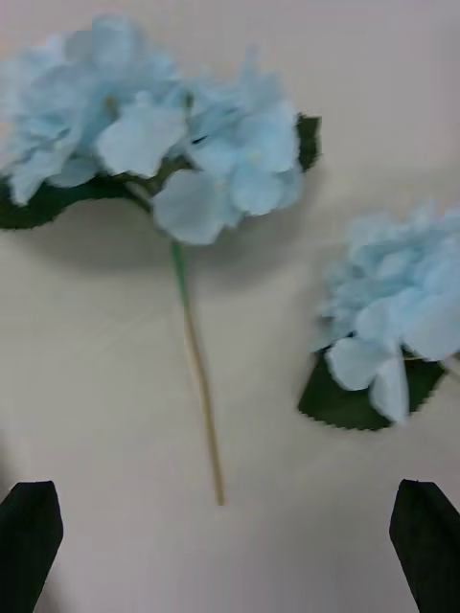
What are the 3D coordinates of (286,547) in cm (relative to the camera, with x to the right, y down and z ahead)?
(4.0, 16.4, 25.3)

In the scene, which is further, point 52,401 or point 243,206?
point 52,401

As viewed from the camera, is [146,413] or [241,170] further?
[146,413]

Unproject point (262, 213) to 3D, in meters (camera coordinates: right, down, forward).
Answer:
(0.018, -0.049, 0.198)

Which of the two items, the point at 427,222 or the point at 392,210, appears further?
the point at 392,210

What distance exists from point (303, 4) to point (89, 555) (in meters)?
0.42

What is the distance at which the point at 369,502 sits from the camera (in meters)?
0.26

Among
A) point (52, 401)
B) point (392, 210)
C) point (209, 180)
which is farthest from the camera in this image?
point (392, 210)

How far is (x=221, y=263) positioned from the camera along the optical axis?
0.26 meters

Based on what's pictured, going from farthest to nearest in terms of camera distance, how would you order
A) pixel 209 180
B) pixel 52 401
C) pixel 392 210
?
pixel 392 210, pixel 52 401, pixel 209 180

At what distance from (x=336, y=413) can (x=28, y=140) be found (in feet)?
0.74

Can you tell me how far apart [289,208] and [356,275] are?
7.6 centimetres

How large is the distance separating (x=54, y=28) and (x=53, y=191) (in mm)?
150

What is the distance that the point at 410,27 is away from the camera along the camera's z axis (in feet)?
0.97

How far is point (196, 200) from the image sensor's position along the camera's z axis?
18.6 cm

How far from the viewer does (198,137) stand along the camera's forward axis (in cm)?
19.5

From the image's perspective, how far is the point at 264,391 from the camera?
0.850 feet

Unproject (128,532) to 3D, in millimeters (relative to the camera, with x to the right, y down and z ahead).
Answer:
(-64, 147, 242)

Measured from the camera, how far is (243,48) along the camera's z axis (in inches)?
10.88

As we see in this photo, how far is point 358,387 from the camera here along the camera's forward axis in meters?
0.20

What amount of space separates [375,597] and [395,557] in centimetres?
3.0

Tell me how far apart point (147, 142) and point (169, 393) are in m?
0.16

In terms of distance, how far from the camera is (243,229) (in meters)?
0.27
